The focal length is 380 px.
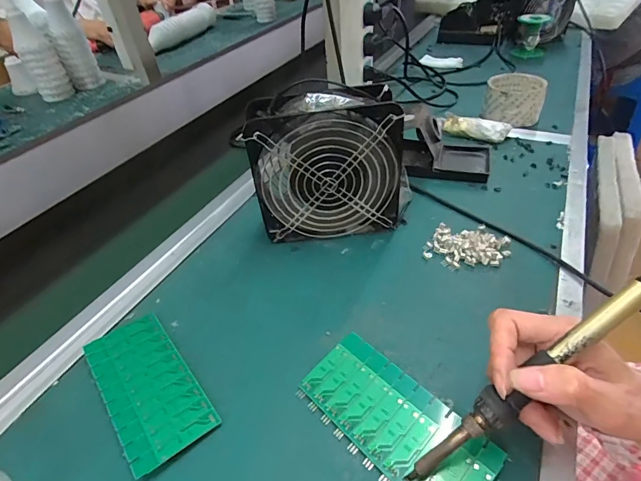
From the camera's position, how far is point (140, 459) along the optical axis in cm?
26.4

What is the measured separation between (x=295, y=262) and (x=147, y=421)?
7.84 inches

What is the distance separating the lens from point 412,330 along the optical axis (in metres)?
0.34

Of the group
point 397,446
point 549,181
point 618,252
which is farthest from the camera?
point 618,252

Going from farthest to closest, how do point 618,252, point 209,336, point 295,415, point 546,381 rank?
point 618,252 > point 209,336 > point 295,415 > point 546,381

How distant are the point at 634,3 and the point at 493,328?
127.7 centimetres

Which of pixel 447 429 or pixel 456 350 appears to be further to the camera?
pixel 456 350

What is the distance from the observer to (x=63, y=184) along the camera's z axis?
515mm

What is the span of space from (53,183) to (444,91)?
661mm

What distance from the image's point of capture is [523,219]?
0.43m

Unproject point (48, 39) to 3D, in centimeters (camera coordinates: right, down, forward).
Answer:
(-60.1, -44.4, 83.9)

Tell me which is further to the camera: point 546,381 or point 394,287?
point 394,287

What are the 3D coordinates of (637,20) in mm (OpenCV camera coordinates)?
(1110, -768, 1326)

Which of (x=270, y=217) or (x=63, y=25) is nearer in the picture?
(x=270, y=217)

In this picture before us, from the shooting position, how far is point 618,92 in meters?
1.51

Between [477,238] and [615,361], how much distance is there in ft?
0.63

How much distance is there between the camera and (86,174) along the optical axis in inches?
20.70

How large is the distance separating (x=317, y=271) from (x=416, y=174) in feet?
0.68

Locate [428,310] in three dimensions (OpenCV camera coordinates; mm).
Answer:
(101, 65, 353)

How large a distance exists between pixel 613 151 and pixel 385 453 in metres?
1.03

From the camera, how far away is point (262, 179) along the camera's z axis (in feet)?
1.25

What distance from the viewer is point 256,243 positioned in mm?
440

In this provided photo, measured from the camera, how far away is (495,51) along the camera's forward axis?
900 millimetres
